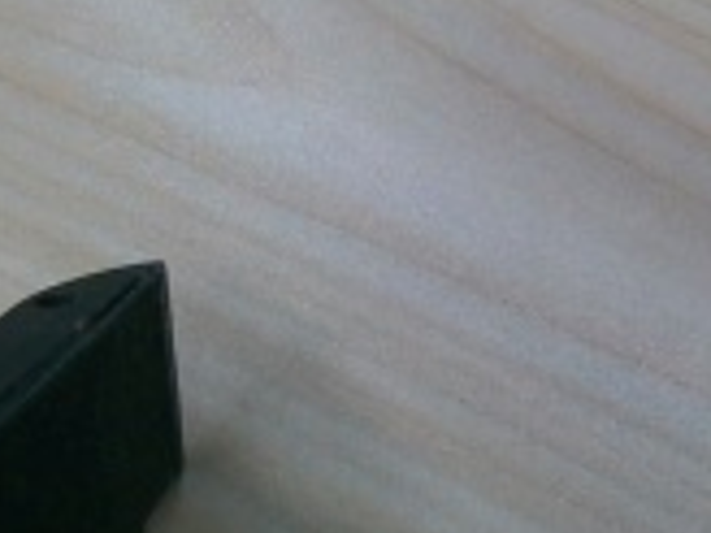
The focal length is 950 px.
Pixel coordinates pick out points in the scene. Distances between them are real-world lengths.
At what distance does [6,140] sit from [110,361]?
59mm

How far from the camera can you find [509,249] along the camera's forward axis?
107 millimetres

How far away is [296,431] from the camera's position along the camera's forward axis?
0.335ft

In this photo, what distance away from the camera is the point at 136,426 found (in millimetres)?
80

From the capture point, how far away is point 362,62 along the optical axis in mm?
122

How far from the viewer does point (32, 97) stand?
0.127 m

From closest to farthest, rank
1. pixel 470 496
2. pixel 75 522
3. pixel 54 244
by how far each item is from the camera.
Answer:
pixel 75 522 → pixel 470 496 → pixel 54 244

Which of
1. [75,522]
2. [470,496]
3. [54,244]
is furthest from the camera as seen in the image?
[54,244]

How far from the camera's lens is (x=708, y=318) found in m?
0.099

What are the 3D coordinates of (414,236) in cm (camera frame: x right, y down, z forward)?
(0.7, -0.4, 11.0)

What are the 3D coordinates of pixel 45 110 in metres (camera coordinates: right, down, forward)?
(-0.038, -0.020, 0.126)

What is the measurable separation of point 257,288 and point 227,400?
0.043ft

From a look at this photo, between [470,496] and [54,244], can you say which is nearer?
[470,496]

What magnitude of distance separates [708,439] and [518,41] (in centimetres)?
5.6

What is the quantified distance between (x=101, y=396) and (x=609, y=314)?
5.4 centimetres

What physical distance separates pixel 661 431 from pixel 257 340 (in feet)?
0.147

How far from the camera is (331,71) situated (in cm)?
12.2

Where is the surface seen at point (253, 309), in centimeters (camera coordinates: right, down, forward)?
(-1.1, 0.5, 10.9)

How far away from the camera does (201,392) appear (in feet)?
0.347

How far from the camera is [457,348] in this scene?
103mm

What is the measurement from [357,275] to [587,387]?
0.029m

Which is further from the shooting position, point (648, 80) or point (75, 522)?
point (648, 80)

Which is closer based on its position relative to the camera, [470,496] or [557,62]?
[470,496]
